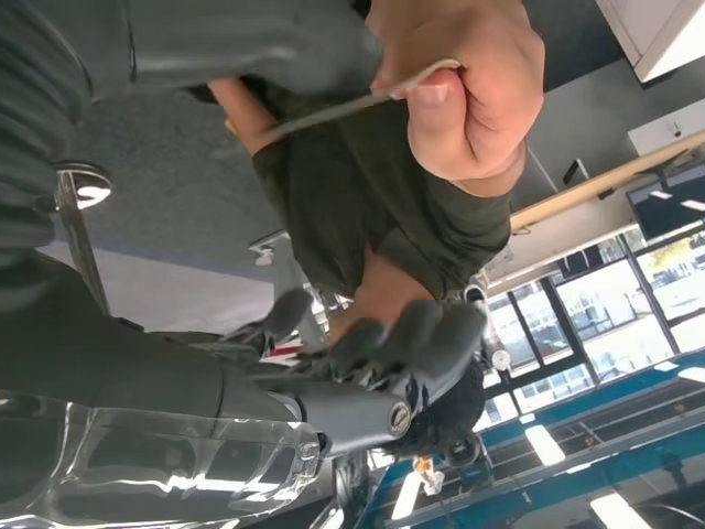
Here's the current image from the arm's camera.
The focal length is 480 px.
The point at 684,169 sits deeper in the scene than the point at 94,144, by 2.2 feet.
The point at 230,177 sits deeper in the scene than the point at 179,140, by 1.5 feet.
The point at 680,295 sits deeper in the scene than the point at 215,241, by 4.5 feet.
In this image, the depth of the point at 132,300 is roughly 11.8 feet.
